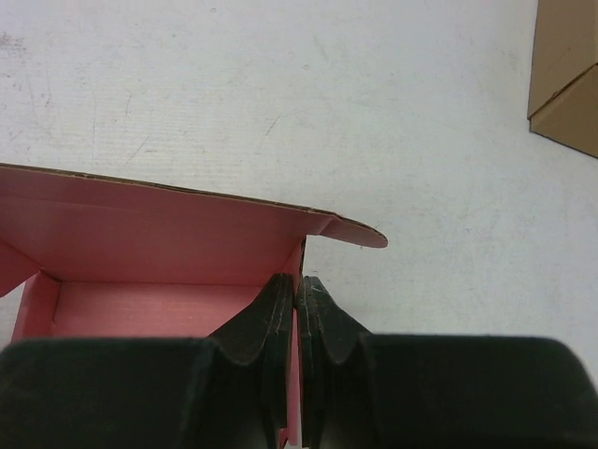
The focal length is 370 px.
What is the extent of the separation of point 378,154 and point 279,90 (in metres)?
0.084

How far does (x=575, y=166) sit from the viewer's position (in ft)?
0.907

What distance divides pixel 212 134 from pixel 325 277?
119 mm

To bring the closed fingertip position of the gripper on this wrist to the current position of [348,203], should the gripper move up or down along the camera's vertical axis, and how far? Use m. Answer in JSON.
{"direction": "up", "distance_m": 0.032}

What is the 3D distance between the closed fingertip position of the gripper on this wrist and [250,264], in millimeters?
27

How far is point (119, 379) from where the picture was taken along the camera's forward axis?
0.030 metres

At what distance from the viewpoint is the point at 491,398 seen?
0.029 meters

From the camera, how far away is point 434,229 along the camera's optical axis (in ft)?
0.793

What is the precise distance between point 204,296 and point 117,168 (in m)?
0.097

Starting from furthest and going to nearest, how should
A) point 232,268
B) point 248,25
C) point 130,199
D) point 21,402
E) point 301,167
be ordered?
point 248,25 > point 301,167 > point 232,268 > point 130,199 > point 21,402

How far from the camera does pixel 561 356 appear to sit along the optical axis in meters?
0.031

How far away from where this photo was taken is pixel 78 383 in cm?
3.0

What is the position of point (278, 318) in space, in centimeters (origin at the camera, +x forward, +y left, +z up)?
(9.5, 0.5, -2.5)

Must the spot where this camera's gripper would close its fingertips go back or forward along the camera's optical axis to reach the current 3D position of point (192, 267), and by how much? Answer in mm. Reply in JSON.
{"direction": "forward", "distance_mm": 31}

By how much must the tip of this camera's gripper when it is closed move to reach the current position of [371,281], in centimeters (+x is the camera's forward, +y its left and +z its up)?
(7.4, -4.8, -1.6)

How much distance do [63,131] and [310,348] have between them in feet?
0.746

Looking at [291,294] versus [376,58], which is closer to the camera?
[291,294]

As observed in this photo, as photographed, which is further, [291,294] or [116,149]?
[116,149]

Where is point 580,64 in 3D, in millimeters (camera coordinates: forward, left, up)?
(242, -189, 106)

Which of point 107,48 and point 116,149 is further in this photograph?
point 107,48

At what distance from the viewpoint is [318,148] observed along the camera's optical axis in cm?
25.1

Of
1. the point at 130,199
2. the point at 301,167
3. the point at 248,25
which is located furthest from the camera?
the point at 248,25

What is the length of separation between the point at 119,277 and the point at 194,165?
0.270ft

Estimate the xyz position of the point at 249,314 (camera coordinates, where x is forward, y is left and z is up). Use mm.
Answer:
(97, 13, -24)

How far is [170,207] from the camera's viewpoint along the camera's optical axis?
117 mm

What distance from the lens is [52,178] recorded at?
102 millimetres

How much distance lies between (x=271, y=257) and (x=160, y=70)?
177 millimetres
